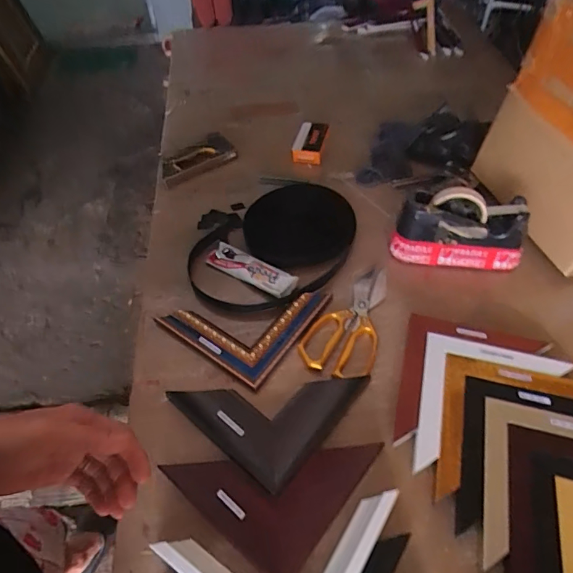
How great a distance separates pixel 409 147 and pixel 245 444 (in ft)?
2.21

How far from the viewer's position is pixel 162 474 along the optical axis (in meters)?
0.54

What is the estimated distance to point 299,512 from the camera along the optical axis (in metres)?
0.53

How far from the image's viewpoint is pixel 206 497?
529mm

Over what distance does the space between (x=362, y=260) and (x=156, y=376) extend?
0.39 metres

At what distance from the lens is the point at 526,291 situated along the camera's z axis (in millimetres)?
727

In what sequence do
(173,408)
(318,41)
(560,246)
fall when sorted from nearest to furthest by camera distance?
(173,408) → (560,246) → (318,41)

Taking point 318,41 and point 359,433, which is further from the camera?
point 318,41

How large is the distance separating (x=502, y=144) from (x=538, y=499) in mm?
569

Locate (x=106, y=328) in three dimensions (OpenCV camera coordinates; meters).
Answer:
(-0.688, 0.159, 1.677)

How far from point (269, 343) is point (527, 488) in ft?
1.22

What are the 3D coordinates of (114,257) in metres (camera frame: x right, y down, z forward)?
(-0.747, -0.127, 1.907)

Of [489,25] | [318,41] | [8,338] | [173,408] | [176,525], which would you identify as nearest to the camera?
[176,525]

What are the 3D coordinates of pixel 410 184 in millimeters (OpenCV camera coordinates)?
(251, -206, 886)

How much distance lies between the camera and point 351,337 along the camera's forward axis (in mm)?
665

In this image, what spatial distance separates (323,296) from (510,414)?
310 millimetres

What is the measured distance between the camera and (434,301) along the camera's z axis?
0.72 metres

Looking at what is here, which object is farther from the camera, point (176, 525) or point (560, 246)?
point (560, 246)

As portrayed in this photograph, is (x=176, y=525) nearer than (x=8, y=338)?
Yes

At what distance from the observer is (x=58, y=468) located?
0.34m

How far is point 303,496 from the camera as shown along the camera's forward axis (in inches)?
20.98

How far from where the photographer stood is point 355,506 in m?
0.53

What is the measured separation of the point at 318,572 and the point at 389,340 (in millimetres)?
317
